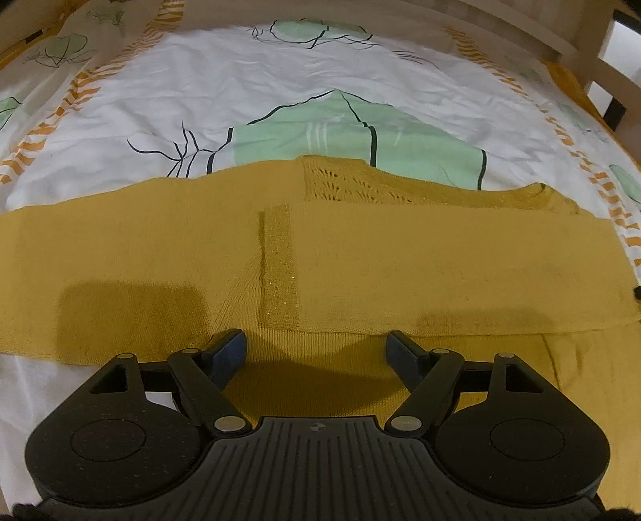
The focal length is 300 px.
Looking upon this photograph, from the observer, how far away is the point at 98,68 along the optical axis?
0.338 metres

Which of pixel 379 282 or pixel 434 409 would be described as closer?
pixel 434 409

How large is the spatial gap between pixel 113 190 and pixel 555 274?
33.6 cm

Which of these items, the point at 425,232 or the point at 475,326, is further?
the point at 425,232

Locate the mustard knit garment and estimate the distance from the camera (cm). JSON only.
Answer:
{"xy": [401, 257], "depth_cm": 16.7}

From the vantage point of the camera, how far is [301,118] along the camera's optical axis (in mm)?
261

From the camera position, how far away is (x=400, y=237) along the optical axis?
0.576ft

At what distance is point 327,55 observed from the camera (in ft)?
1.251

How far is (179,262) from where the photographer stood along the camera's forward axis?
5.83 inches

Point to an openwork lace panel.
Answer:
(341,184)

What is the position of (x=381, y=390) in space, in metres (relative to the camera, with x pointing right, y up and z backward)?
(0.029, -0.056, -0.125)

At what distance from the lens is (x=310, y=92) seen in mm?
296

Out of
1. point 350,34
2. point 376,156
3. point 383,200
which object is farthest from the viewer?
point 350,34

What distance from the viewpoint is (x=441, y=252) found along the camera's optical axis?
0.172m

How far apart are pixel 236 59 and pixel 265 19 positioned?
0.345 m

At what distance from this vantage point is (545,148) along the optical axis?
289mm

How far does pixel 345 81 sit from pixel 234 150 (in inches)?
7.85

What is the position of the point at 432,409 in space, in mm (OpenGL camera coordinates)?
(29, -36, -65)

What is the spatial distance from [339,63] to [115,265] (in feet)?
1.298
